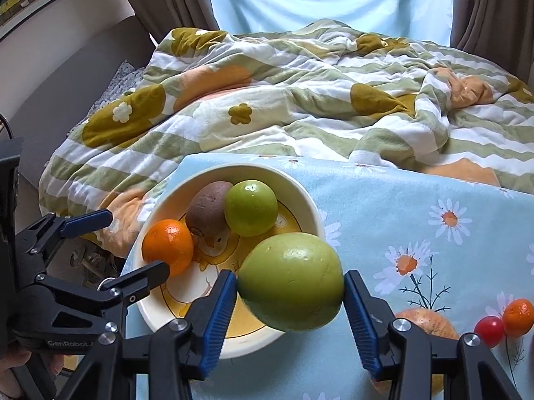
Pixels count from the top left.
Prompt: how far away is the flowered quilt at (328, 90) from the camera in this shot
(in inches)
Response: 23.5

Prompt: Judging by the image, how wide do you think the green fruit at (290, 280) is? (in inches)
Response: 1.9

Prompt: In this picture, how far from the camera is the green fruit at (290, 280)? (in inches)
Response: 4.0

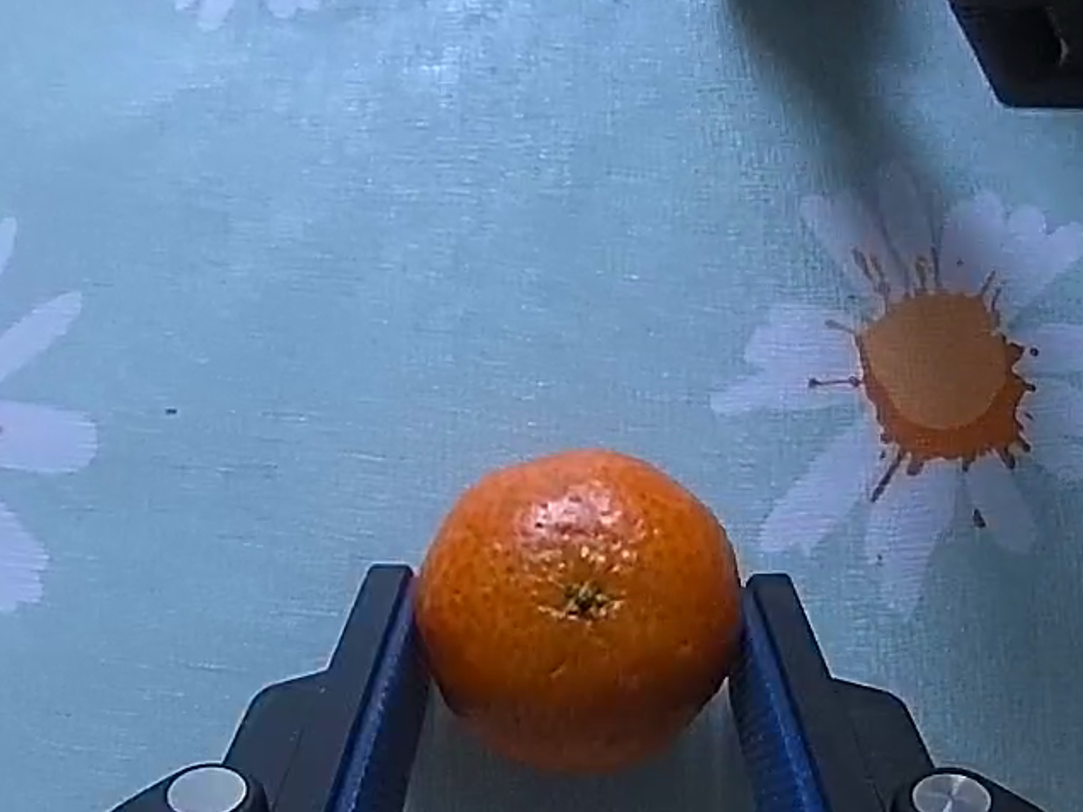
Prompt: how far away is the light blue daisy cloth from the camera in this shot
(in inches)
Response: 6.0

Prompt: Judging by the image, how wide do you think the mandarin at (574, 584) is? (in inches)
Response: 1.3

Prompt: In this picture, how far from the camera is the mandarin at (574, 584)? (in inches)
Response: 4.0

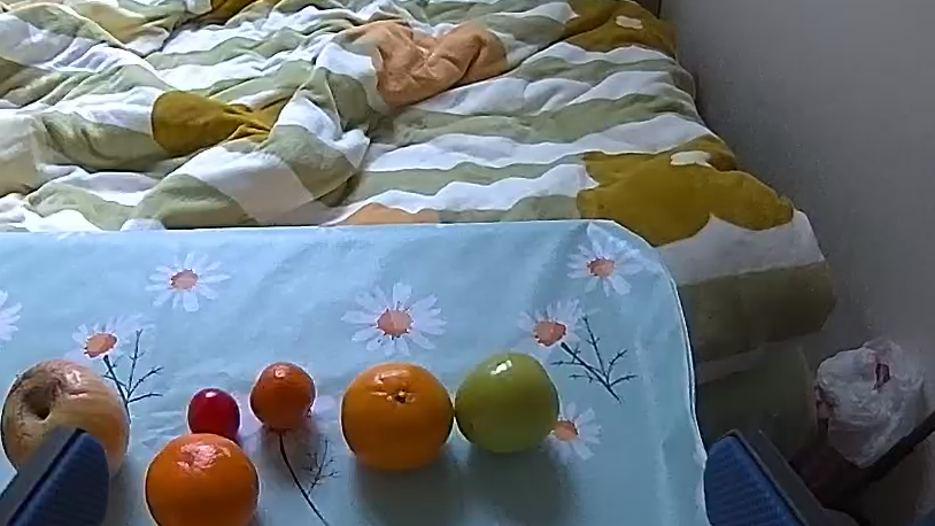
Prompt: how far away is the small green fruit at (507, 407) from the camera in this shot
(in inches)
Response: 13.7

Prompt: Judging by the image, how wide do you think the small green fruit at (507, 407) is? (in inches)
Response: 2.1

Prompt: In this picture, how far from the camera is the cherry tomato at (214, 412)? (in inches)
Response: 14.2

